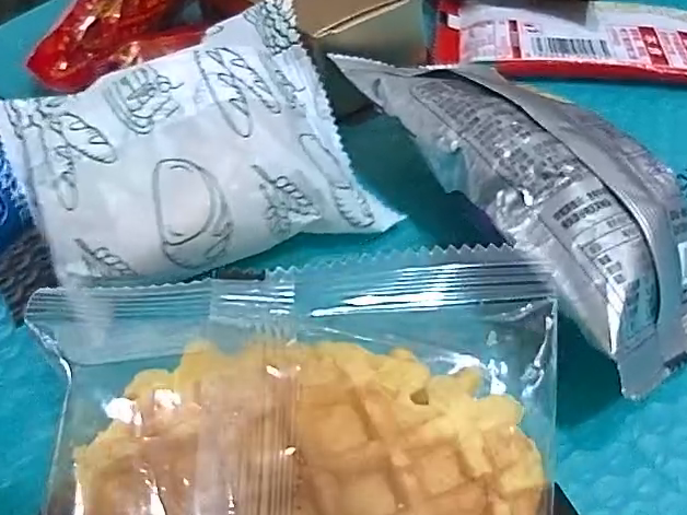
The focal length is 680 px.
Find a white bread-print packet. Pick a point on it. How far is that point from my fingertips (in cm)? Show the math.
Where the fingertips would meet: at (319, 493), depth ≈ 12.9 cm
White bread-print packet: at (183, 152), depth ≈ 17.3 cm
Ahead = object depth − fingertip depth = 17.3 − 12.9 = 4.4 cm
Right of the fingertips ≈ -3.6 cm
Down from the fingertips ≈ -7.7 cm
Distance = √(ahead² + right² + down²) = √(4.4² + (-3.6)² + (-7.7)²) = 9.6 cm
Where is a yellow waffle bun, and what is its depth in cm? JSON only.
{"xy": [325, 502], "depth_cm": 9.6}
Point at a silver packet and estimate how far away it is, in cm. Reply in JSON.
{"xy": [566, 207], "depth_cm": 14.0}
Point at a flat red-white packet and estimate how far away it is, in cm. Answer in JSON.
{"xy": [609, 43], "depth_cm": 22.3}
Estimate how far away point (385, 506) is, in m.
0.096
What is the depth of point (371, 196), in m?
0.201
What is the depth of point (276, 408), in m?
0.107
